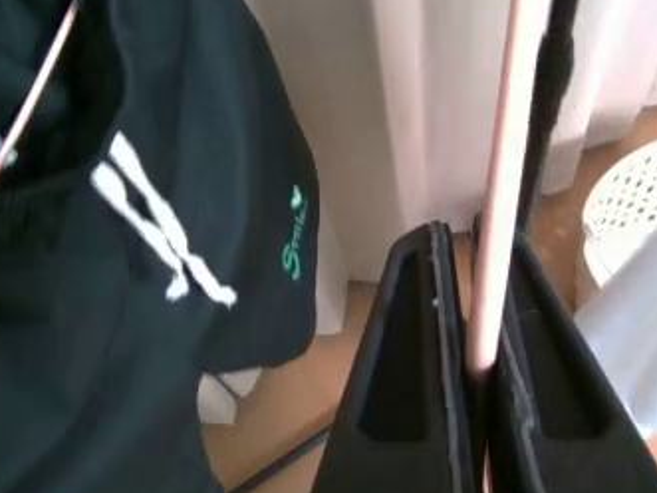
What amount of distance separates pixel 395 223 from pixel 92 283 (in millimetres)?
818

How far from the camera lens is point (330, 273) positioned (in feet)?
3.749

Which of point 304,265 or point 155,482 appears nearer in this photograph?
point 155,482

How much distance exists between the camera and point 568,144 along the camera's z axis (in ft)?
3.939

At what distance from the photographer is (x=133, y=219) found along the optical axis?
35.3cm

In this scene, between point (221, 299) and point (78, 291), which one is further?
point (221, 299)

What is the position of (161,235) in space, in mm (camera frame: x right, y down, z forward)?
(-93, -6, 384)

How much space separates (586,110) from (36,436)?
42.17 inches

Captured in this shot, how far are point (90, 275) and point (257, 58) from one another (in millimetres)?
257

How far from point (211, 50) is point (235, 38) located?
4.7 cm

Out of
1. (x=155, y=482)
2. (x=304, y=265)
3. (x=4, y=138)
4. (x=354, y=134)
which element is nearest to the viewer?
(x=4, y=138)

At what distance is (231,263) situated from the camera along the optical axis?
487mm

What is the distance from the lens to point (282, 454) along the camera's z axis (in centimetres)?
119.7

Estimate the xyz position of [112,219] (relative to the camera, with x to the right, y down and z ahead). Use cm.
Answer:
(-10.5, -1.3, 33.4)

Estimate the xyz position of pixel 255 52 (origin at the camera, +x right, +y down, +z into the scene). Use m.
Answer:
(-0.055, -0.148, 0.515)

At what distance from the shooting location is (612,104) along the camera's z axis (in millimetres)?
1211

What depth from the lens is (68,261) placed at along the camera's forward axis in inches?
12.23

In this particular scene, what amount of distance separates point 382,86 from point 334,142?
0.349 feet

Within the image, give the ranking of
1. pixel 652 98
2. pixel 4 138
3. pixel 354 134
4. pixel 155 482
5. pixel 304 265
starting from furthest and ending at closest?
1. pixel 652 98
2. pixel 354 134
3. pixel 304 265
4. pixel 155 482
5. pixel 4 138

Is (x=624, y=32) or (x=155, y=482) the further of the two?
(x=624, y=32)

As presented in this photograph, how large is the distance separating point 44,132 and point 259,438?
98.2 cm

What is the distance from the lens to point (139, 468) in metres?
0.423

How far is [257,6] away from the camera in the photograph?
0.669 metres
